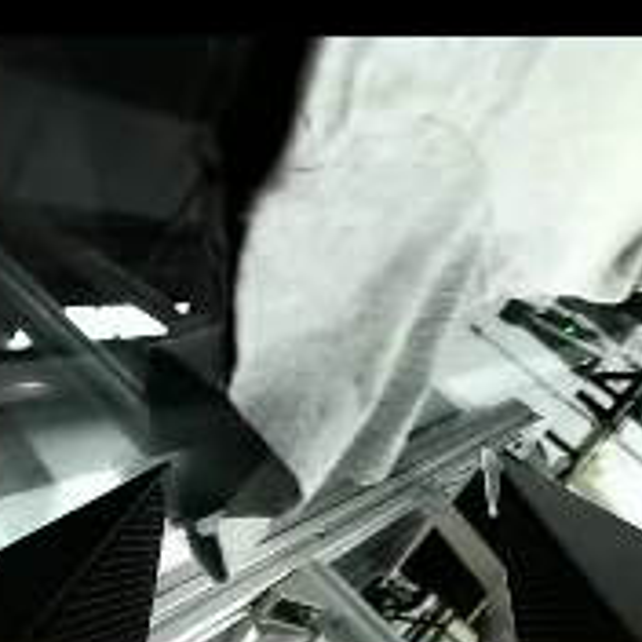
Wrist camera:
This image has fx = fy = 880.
**How far apart, point to point, are the point at x=195, y=71 and the point at x=585, y=82 (m)? Format: JSON**
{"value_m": 0.190}

**what is the distance from camera to the point at x=472, y=136 minus the distance to the point at x=195, y=71
Use m. Format: JSON**
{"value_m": 0.099}

**The point at x=585, y=82: more than 0.6 metres from the lens or not? Format: JSON**
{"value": false}

**the point at x=508, y=169 further than 0.2 metres from cam
Format: JSON**
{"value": true}

